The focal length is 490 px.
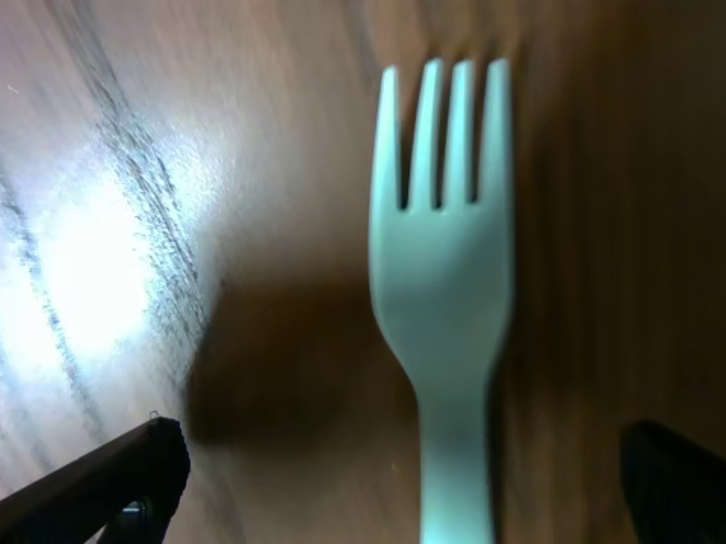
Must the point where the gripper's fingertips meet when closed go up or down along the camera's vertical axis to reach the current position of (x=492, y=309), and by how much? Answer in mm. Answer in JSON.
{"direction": "up", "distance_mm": 27}

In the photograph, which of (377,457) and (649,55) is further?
(377,457)

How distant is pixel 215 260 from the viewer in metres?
0.091

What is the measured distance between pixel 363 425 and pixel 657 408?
2.57 inches

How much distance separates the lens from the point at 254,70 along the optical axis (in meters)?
0.081

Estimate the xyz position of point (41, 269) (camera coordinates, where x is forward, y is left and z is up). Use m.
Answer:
(0.091, 0.057, 0.000)

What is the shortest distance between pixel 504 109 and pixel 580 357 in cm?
5.3

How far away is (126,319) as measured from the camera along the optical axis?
95mm

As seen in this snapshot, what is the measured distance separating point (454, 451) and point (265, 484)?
0.042m

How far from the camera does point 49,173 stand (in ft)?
0.281

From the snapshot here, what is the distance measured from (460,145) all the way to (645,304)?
0.167 ft

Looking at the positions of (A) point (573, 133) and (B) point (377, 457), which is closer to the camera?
(A) point (573, 133)

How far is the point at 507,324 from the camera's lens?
96mm

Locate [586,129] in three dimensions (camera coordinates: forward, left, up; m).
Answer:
(0.085, -0.040, 0.025)

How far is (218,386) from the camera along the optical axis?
0.326ft

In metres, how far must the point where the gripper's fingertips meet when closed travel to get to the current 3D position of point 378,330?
0.023

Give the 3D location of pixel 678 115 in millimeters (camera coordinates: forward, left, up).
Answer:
(84, -57, 28)

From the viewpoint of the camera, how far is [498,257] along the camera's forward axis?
0.091 metres

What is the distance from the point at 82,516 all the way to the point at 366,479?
0.056 metres

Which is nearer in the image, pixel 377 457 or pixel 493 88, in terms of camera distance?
pixel 493 88

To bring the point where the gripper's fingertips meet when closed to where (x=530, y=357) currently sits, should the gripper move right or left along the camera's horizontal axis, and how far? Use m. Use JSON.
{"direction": "right", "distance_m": 0.029}

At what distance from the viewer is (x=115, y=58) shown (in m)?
0.080

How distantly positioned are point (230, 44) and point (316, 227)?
3.3cm

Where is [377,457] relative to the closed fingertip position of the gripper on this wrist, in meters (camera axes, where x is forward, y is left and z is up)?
(0.011, 0.002, -0.006)

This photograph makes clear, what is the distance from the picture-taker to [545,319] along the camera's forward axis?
0.096 m
